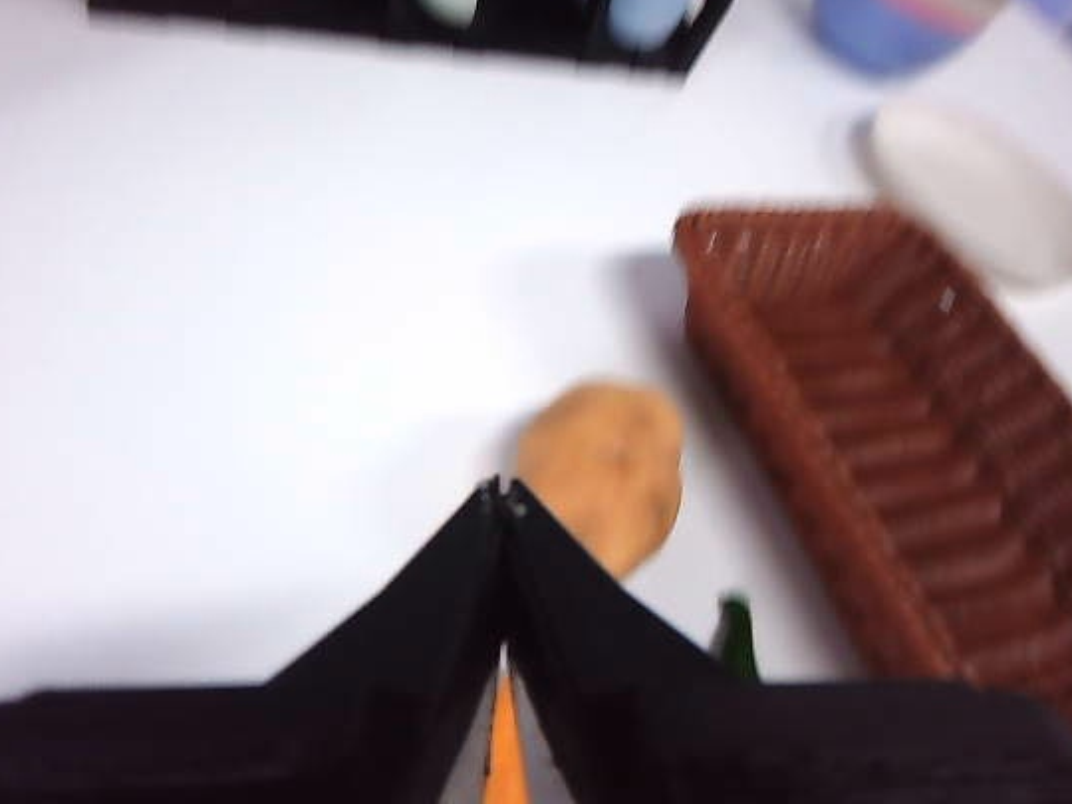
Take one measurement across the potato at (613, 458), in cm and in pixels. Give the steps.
Real size: about 6.7 cm
Opposite edges: (554, 399), (676, 521)
Apparent size = sqrt((676 - 554)^2 + (521 - 399)^2) = 173 px
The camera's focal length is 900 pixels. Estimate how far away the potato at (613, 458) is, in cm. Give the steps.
Distance = focal length * real size / apparent size = 900 * 6.7 / 173 = 34.9 cm
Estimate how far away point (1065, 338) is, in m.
0.62
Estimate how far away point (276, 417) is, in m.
0.36
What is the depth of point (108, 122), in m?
0.43
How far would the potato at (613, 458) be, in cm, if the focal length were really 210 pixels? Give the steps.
Distance = focal length * real size / apparent size = 210 * 6.7 / 173 = 8.1 cm
